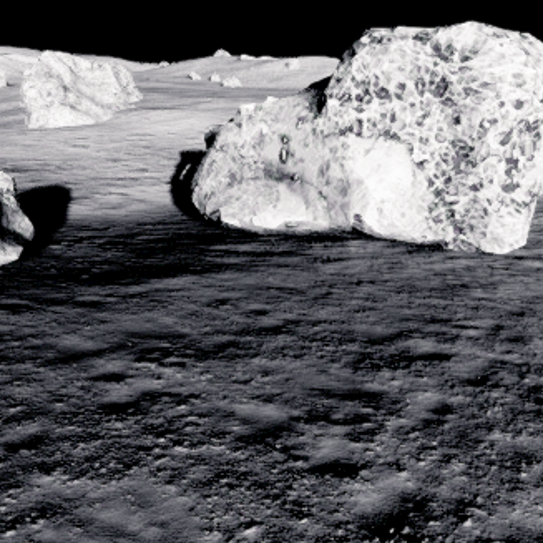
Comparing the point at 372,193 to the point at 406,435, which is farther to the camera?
the point at 372,193

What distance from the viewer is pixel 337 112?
1744 centimetres

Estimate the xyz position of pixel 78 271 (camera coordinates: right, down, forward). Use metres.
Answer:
(-5.54, -0.04, 15.53)

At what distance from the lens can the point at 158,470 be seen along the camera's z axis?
647 cm

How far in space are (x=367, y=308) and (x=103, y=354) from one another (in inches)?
238

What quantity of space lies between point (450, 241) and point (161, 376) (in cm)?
1242

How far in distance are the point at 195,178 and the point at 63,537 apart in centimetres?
1951

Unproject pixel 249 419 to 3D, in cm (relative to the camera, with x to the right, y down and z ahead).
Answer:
(-30, 209, 767)

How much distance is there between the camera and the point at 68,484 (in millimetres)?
6181

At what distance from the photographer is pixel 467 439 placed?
7328 mm

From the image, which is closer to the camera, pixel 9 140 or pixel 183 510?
pixel 183 510

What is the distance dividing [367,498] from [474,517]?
1.15 metres

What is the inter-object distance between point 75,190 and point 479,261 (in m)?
26.5

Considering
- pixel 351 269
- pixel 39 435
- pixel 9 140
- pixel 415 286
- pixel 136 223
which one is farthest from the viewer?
pixel 9 140

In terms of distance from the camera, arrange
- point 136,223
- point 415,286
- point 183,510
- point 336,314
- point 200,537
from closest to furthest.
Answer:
point 200,537 → point 183,510 → point 336,314 → point 415,286 → point 136,223

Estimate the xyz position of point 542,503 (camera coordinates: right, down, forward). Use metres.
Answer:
(3.10, 2.64, 6.10)

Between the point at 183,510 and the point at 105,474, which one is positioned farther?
the point at 105,474

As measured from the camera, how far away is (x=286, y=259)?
17.3m

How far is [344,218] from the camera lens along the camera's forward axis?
1757 centimetres

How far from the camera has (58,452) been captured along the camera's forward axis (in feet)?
22.2

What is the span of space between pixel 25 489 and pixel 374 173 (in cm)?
1327

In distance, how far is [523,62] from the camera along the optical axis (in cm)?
1538

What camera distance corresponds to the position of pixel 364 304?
12778 mm
